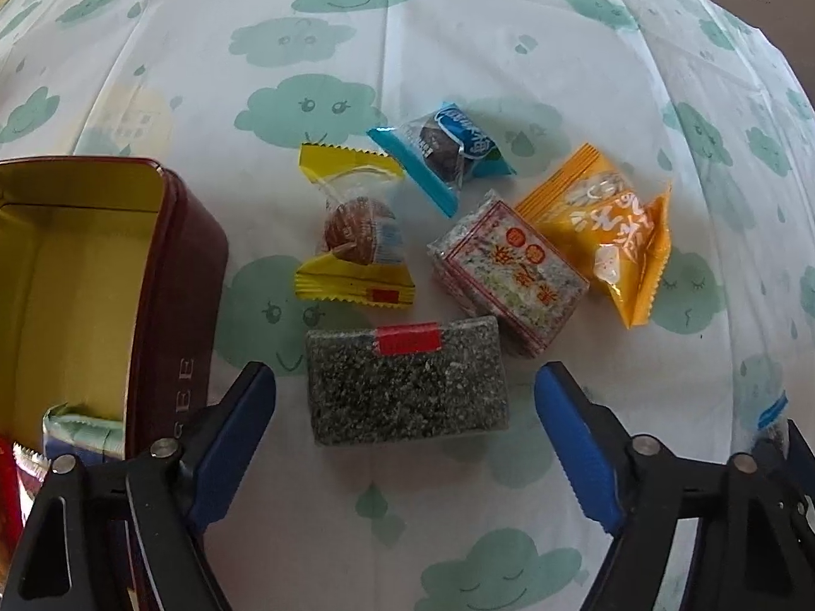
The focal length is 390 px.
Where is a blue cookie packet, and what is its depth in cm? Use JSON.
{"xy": [442, 149], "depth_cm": 13.6}
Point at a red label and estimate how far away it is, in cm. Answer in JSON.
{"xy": [396, 340], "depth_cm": 11.0}
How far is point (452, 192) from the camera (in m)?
0.135
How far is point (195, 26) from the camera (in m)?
0.175
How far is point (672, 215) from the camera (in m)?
0.166
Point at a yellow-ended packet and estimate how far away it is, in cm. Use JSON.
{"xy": [617, 240], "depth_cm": 12.7}
